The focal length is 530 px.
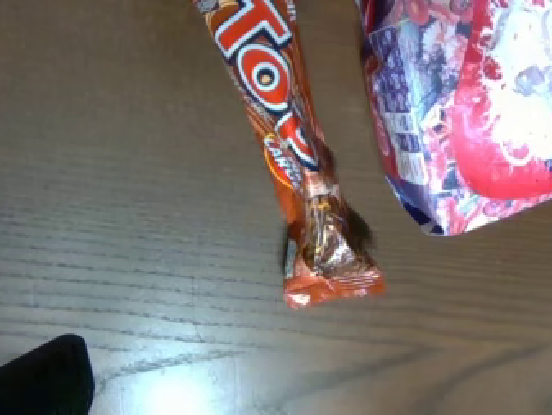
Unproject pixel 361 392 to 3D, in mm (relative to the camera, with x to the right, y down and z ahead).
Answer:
(52, 110, 319)

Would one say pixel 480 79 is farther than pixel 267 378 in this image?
No

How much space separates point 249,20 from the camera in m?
0.234

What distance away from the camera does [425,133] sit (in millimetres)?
229

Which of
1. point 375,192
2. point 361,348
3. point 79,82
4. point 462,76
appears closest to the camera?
point 462,76

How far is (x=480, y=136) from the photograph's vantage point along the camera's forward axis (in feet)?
0.749

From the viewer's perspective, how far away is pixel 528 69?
0.220 m

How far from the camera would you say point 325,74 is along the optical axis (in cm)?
27.1

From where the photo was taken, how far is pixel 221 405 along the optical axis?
0.999 ft

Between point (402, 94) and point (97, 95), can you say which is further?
point (97, 95)

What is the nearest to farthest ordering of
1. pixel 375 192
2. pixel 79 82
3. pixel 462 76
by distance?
1. pixel 462 76
2. pixel 79 82
3. pixel 375 192

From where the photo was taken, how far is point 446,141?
0.229 meters

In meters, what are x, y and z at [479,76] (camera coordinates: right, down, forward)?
(0.088, -0.057, 0.220)

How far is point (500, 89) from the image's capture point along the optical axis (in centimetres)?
22.1

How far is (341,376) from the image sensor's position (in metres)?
0.314

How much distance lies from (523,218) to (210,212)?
189mm

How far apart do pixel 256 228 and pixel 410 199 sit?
0.268 ft

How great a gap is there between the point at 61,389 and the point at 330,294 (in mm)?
193

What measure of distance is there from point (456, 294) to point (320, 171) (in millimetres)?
130

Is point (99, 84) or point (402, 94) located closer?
point (402, 94)

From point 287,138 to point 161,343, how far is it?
0.422ft

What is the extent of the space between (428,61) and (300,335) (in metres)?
0.166

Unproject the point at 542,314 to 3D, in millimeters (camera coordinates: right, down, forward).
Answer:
(175, 70, 332)
